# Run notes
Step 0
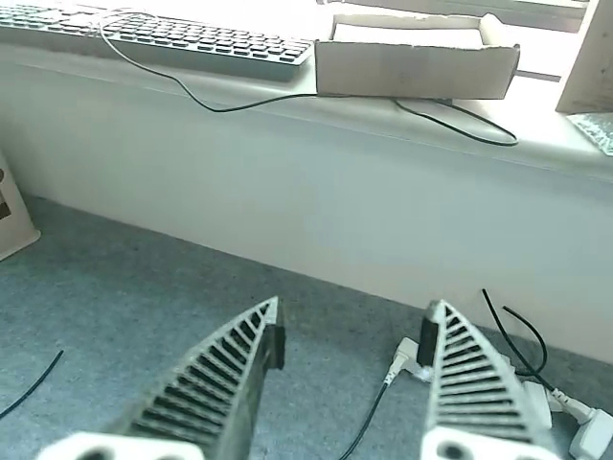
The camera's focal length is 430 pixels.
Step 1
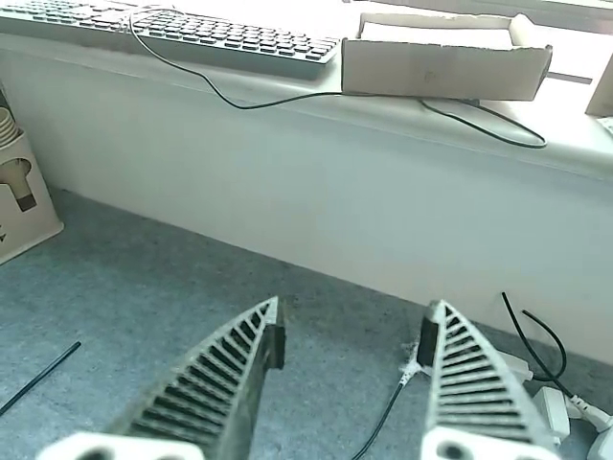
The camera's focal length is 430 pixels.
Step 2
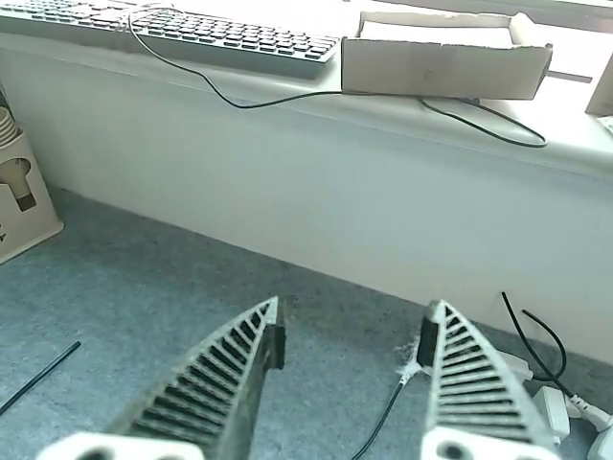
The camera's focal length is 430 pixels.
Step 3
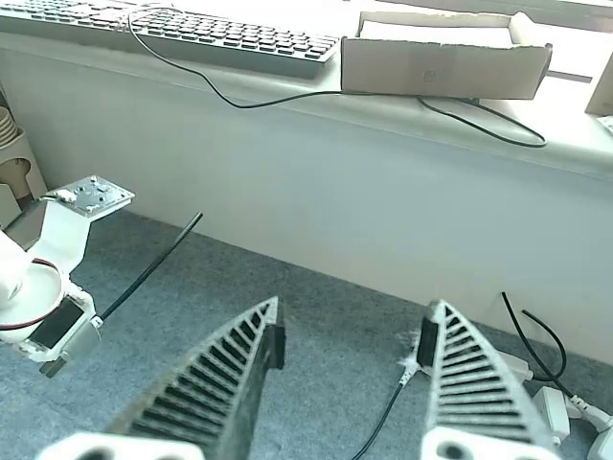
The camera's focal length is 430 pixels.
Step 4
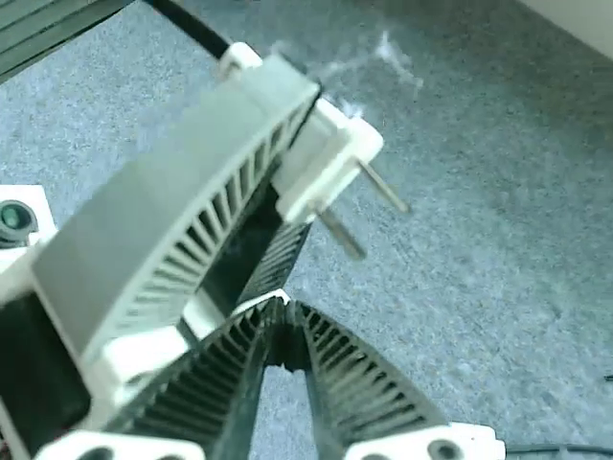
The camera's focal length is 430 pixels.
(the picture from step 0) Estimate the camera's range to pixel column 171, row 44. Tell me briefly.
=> Around 0.445 meters.
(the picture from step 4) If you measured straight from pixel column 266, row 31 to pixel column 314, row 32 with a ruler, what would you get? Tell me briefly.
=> Looks like 0.057 meters.
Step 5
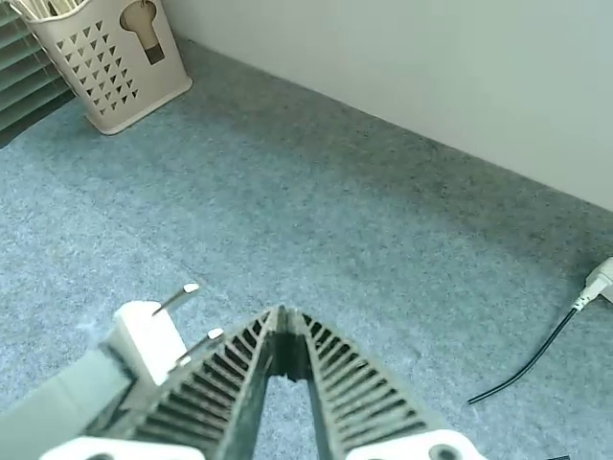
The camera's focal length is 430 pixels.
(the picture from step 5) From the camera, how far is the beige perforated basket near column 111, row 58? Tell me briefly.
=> 0.510 meters from the camera.
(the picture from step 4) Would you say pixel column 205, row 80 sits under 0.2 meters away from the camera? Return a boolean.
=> False
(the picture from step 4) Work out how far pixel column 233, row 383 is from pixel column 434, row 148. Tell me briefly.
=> The distance is about 0.356 meters.
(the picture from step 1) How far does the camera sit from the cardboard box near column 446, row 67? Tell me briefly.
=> The camera is 0.390 meters from the cardboard box near column 446, row 67.
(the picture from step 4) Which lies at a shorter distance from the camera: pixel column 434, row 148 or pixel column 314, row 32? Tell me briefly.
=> I'd say pixel column 434, row 148.
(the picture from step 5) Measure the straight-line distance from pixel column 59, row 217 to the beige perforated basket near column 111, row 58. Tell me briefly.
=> 0.196 meters
